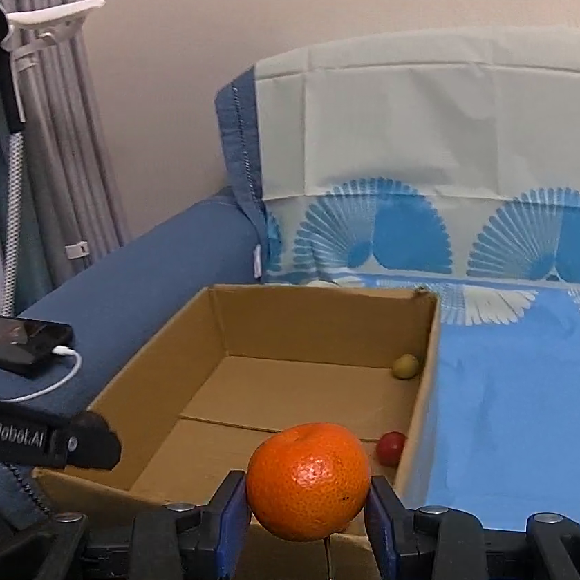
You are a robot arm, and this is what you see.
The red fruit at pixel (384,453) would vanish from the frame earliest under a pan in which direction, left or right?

left

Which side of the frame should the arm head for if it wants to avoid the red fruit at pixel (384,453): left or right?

left

